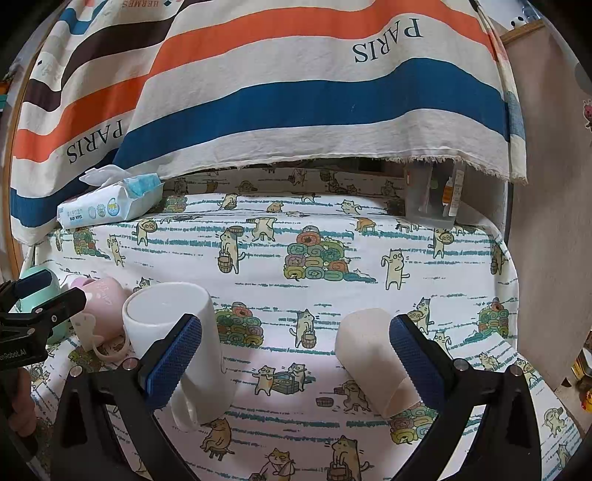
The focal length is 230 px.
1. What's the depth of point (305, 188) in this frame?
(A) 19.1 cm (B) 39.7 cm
(B) 39.7 cm
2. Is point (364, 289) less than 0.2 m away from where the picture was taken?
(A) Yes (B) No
(B) No
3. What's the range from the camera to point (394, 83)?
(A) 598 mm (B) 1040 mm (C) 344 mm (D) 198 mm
(D) 198 mm
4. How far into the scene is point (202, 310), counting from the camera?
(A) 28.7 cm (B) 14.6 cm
(B) 14.6 cm
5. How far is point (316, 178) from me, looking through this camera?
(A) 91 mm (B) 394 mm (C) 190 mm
(B) 394 mm
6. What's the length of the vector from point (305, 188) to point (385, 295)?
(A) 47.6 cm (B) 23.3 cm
(B) 23.3 cm
